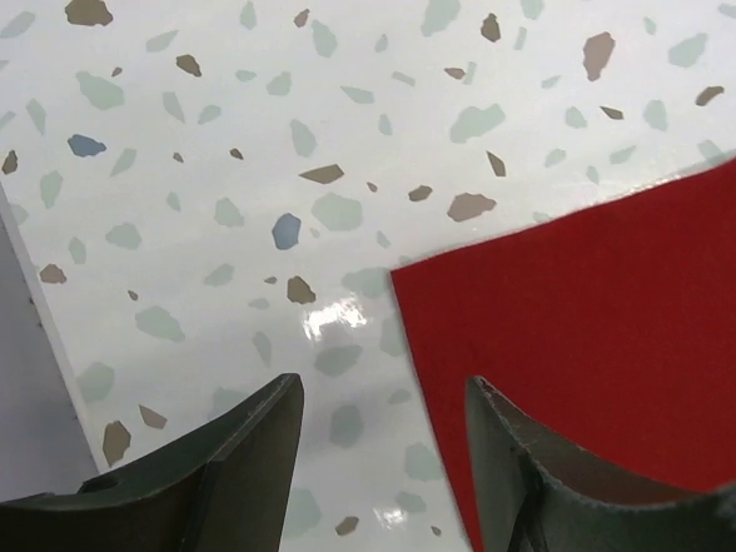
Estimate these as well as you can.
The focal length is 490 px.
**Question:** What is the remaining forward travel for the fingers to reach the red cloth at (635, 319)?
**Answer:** Approximately 5.7 cm.

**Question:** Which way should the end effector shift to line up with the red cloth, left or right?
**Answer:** Right.

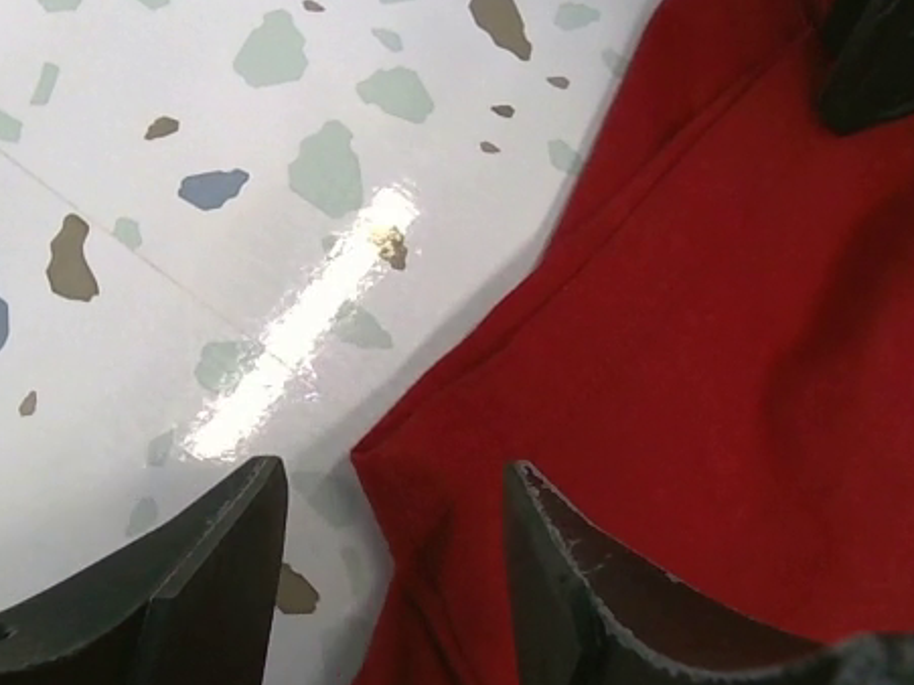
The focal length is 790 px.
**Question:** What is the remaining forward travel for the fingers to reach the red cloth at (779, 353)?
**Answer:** Approximately 5.4 cm.

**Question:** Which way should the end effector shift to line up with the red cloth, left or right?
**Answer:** Right.

